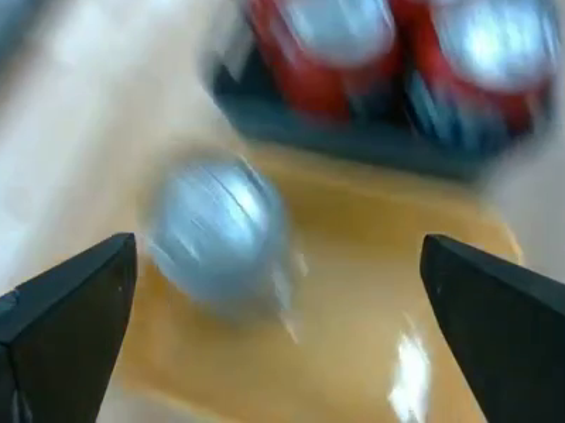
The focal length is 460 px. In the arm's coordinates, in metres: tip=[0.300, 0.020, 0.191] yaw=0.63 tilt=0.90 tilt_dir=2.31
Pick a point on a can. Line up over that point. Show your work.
Can: pixel (485, 50)
Spot straight below the gripper: (302, 373)
Gap right in the image ≈ 0.101 m
Gap up in the image ≈ 0.126 m
Image right, in the arm's axes = (cos(yaw), sin(yaw)) = (cos(0.63), sin(0.63)) = (0.808, 0.589)
Image up, in the arm's axes = (-sin(yaw), cos(yaw)) = (-0.589, 0.808)
Move = gap right * image right + gap up * image up = 0.101 * (0.808, 0.589) + 0.126 * (-0.589, 0.808) = (0.007, 0.161) m
New position = tip + move = (0.300, 0.020) + (0.007, 0.161) = (0.307, 0.181) m
Length of the move = sqrt(0.007^2 + 0.161^2) = 0.161 m
Already lined up (within 0.02 m)? 0.161 >= 0.02, so no
